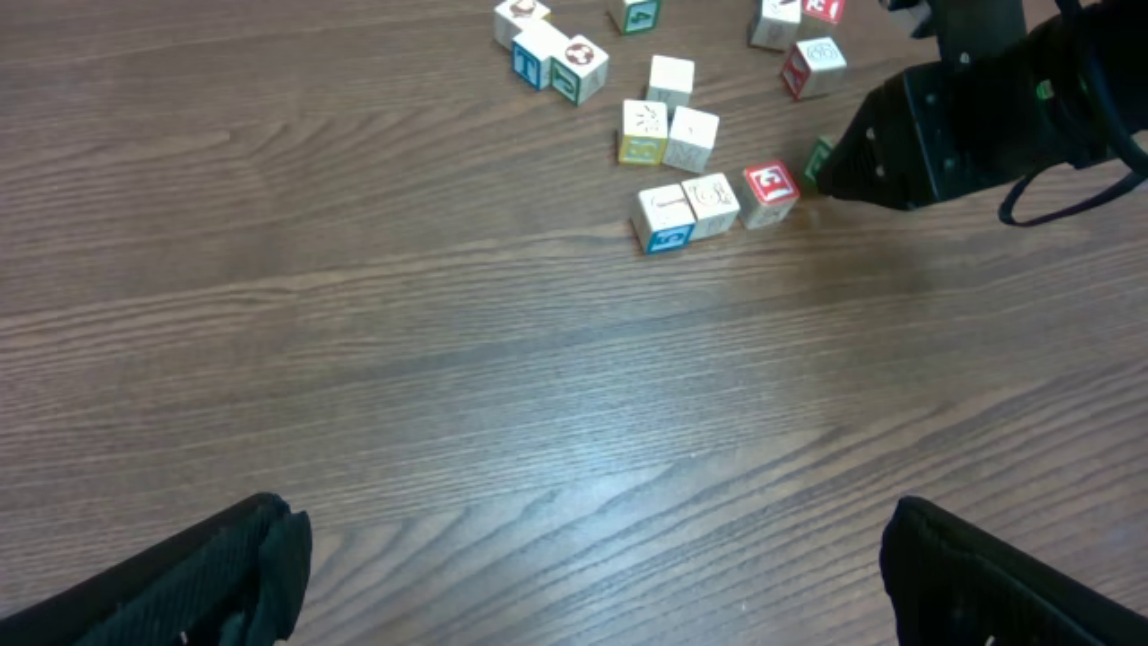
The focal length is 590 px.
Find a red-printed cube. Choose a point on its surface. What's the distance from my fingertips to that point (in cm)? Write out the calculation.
Where the fingertips would meet: at (569, 530), depth ≈ 9.5 cm
Red-printed cube: at (772, 194), depth ≈ 37.8 cm
Forward = object depth − fingertip depth = 37.8 − 9.5 = 28.3 cm
Right of the fingertips ≈ 12.9 cm
Down from the fingertips ≈ -11.8 cm
Total distance = √(forward² + right² + down²) = √(28.3² + 12.9² + (-11.8)²) = 33.3 cm
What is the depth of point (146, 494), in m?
0.307
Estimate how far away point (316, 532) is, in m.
0.307
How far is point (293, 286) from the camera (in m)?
0.359
